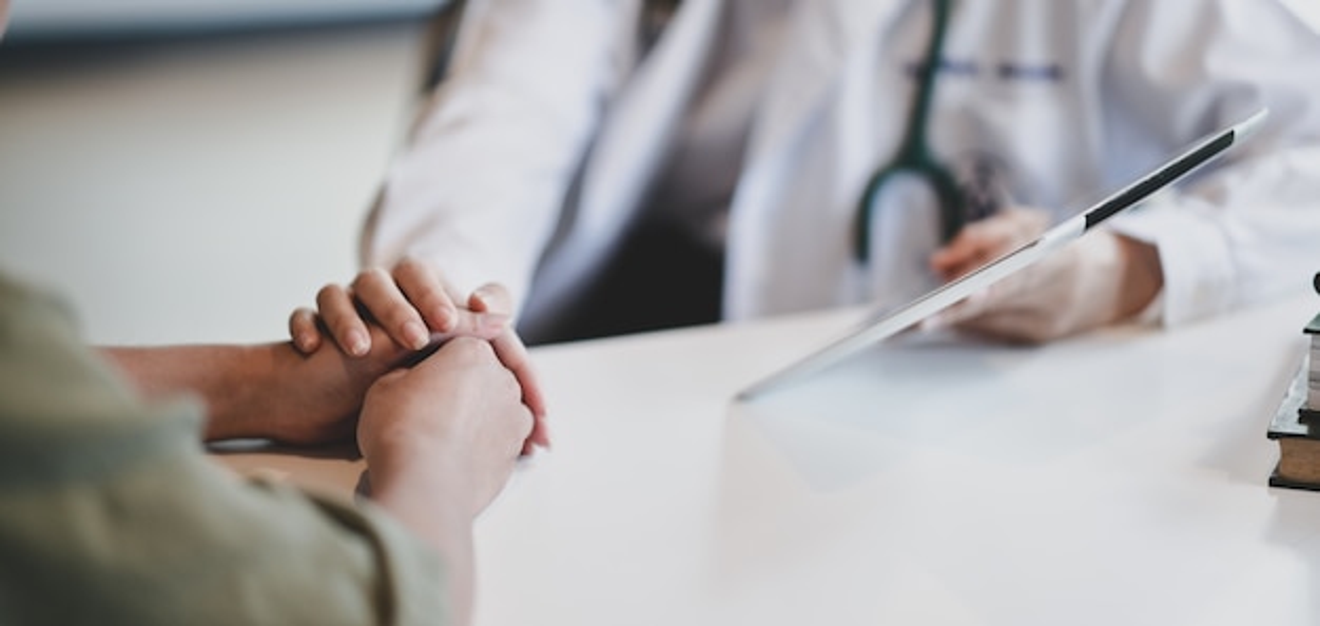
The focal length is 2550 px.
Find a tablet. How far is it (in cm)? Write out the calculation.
Pixel: (1013, 258)
Edge pixels: (739, 397), (1266, 114)
Apparent span = √((1266 - 739)² + (397 - 114)²) = 598 px
True span ≈ 23.0 cm
Distance = focal length · true span / apparent span = 2550 · 23.0 / 598 = 98.1 cm
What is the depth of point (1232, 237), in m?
1.22
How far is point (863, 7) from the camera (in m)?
1.36
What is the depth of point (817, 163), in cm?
140.5
